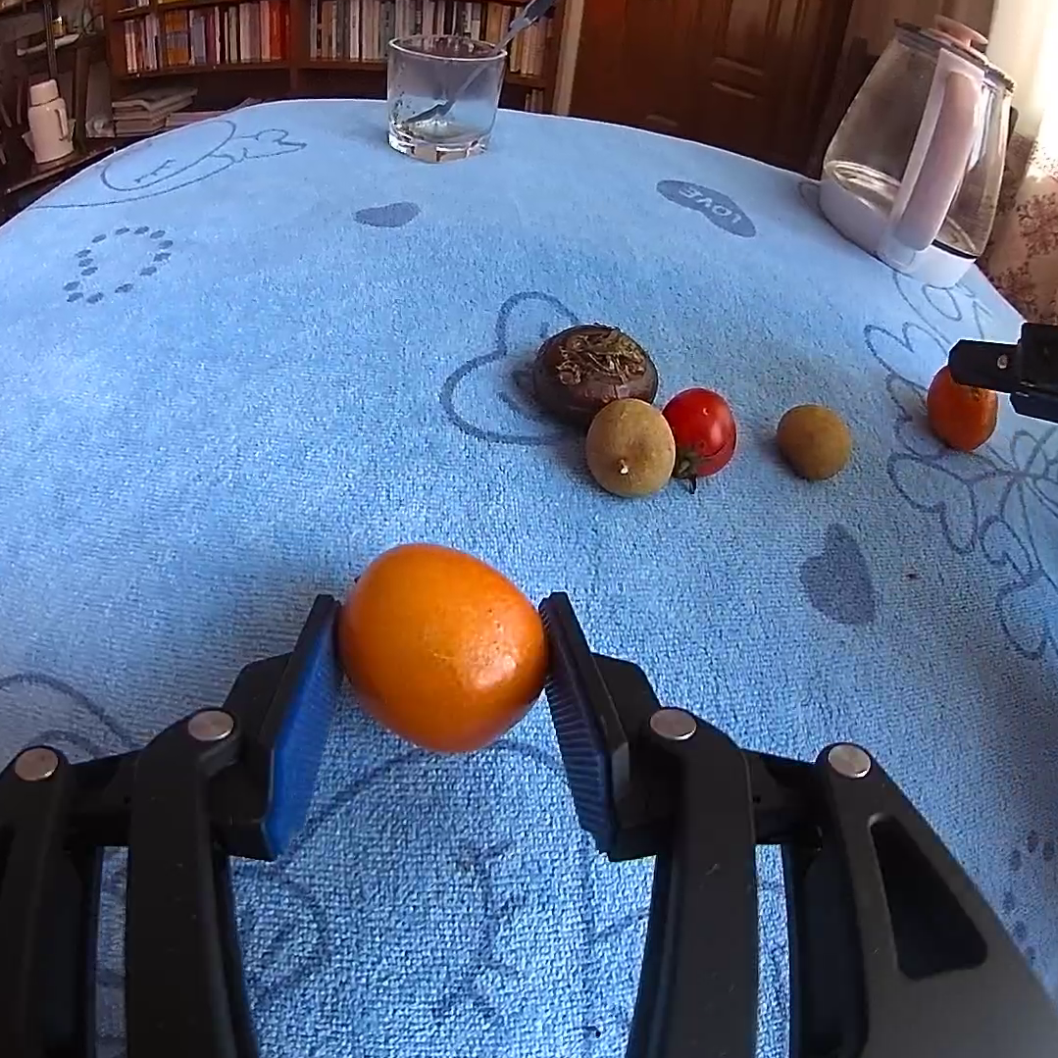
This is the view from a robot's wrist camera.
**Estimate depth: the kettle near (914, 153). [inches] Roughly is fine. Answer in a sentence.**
The z-distance from the camera to the kettle near (914, 153) is 11 in.

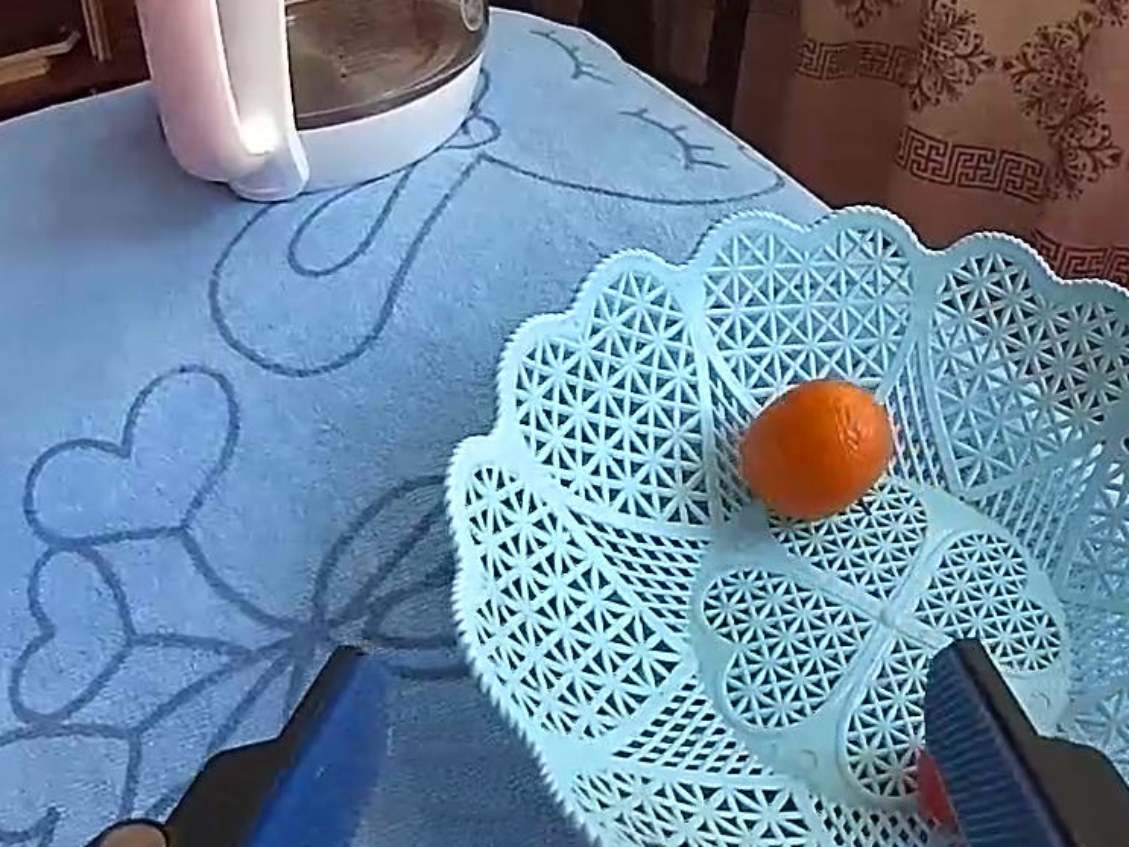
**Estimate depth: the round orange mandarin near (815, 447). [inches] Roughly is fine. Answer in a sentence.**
The z-distance from the camera to the round orange mandarin near (815, 447) is 9 in.

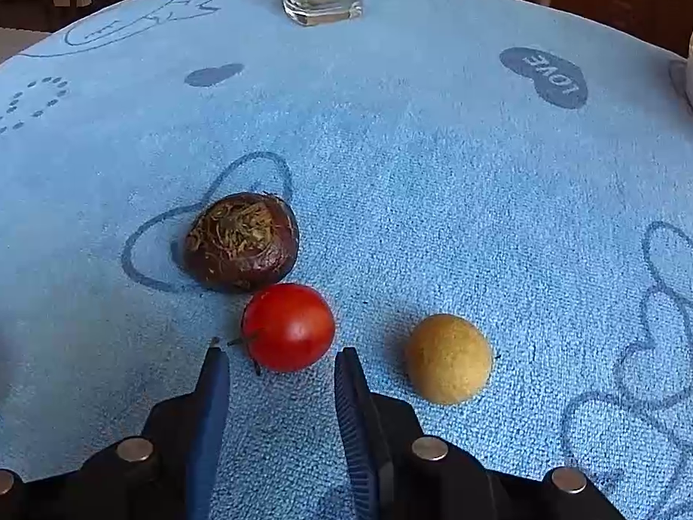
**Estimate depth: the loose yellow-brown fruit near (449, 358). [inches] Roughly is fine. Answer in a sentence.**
The z-distance from the camera to the loose yellow-brown fruit near (449, 358) is 5 in.

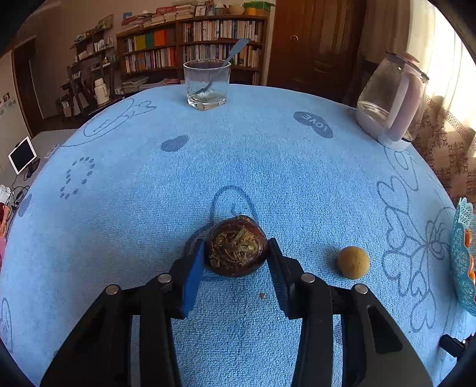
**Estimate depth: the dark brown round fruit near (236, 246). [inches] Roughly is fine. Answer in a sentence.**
The z-distance from the camera to the dark brown round fruit near (236, 246) is 4 in.

